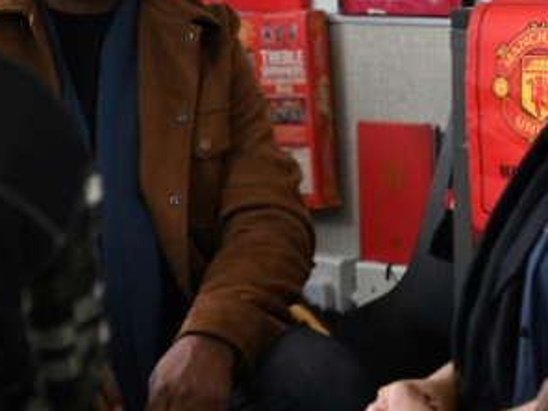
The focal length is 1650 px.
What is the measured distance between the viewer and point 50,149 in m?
1.17

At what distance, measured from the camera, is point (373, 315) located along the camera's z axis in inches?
109

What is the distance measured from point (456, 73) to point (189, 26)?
44 centimetres

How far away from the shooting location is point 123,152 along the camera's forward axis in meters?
2.35

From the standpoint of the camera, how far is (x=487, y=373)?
188cm

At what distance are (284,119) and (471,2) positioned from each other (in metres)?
0.46

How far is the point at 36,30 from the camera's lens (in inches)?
91.0

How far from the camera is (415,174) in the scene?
3299mm

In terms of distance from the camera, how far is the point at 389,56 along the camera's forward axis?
333 centimetres

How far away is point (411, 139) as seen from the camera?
10.8 ft

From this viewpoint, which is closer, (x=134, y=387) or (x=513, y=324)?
(x=513, y=324)

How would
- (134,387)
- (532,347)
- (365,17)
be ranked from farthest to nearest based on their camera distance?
(365,17)
(134,387)
(532,347)

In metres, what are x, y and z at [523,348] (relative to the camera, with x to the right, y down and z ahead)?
(0.26, 0.15, 1.78)

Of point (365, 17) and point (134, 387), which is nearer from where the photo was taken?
point (134, 387)

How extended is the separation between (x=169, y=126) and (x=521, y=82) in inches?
20.6

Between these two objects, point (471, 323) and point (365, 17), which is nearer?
point (471, 323)

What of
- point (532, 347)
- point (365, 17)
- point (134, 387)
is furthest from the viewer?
point (365, 17)

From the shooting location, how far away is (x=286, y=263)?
7.82 ft

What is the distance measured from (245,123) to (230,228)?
18 centimetres

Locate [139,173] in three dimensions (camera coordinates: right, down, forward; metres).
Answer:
(-0.19, -0.05, 2.34)

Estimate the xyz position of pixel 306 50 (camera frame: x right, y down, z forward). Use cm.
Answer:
(7, -31, 336)

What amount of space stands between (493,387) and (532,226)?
183mm
